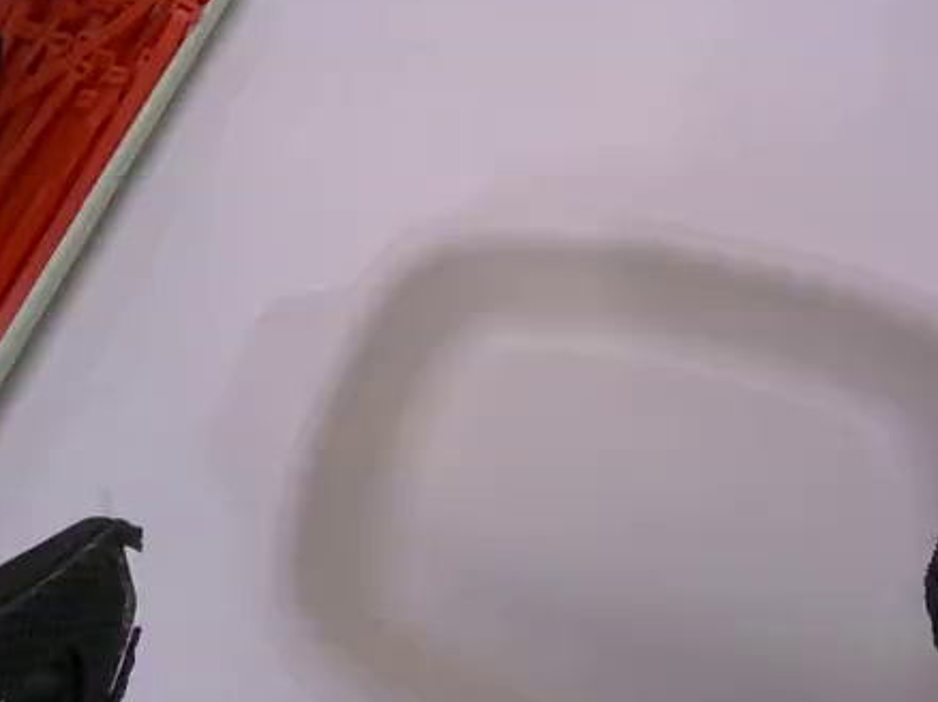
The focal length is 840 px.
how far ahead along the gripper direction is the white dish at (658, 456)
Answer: 0.130 meters.
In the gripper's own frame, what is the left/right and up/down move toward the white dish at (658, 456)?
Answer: 0.037 meters right, 0.092 meters down.
